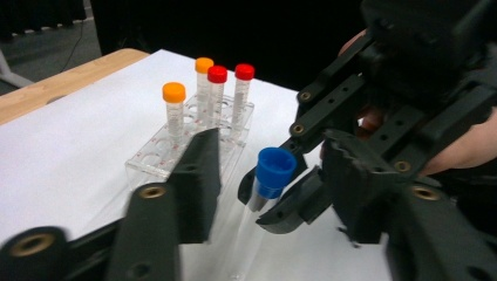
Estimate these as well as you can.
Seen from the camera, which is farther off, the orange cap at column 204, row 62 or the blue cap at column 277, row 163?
The orange cap
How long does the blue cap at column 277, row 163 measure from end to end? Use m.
0.022 meters
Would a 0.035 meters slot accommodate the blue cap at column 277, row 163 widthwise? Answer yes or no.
Yes
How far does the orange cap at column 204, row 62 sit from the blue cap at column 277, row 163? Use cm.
21.5 centimeters
